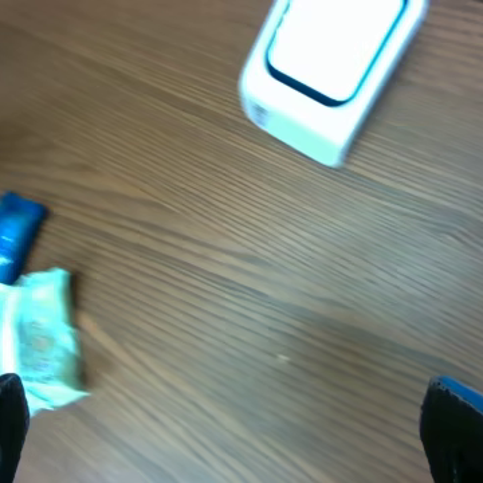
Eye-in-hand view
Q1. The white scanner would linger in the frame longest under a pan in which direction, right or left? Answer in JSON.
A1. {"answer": "right"}

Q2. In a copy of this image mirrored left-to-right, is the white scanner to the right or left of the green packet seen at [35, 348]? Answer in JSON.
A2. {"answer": "left"}

